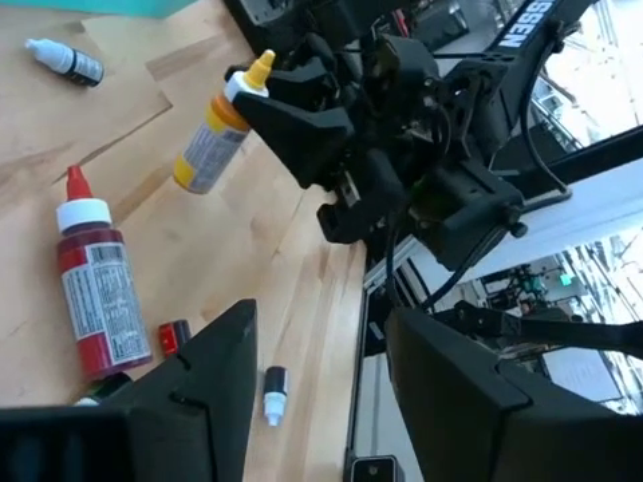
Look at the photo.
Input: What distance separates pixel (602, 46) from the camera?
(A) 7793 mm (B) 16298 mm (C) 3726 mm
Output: (C)
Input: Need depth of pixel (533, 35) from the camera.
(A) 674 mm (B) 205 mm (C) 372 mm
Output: (C)
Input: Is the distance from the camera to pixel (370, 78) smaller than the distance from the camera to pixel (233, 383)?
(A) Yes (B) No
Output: (B)
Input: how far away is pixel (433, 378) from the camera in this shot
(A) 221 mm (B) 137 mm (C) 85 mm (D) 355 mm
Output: (C)
